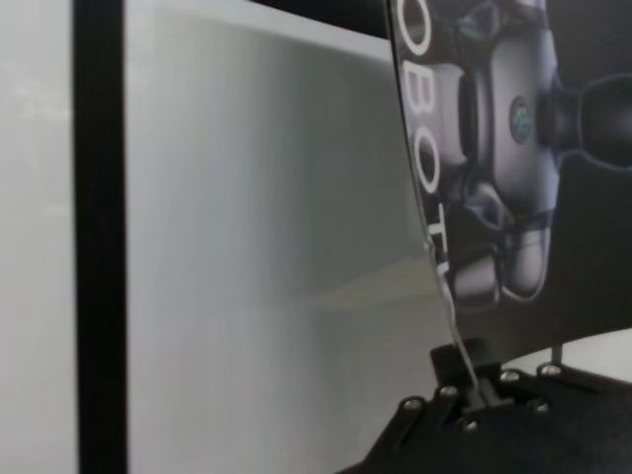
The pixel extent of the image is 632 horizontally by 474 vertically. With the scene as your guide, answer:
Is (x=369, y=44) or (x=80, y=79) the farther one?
(x=369, y=44)

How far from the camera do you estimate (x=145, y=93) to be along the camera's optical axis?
0.591 ft

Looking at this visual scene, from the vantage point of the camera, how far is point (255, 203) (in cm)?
20.8

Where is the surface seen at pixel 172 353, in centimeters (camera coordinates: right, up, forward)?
(-4.9, -3.4, 19.2)

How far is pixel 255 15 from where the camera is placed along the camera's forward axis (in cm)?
20.2

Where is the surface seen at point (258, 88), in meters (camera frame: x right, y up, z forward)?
(-0.022, 0.055, 0.205)

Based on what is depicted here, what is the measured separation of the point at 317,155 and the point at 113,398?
110 millimetres

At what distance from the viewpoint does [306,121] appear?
22.0cm

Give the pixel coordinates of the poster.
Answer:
(513,148)

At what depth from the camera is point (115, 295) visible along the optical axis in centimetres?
17.9

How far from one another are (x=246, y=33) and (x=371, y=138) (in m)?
0.067

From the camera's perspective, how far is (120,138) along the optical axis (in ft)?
0.579

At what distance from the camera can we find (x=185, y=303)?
19.3 cm

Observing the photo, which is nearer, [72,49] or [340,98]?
[72,49]

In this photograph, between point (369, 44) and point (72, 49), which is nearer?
point (72, 49)

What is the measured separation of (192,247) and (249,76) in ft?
0.202

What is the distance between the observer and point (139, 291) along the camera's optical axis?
0.602ft
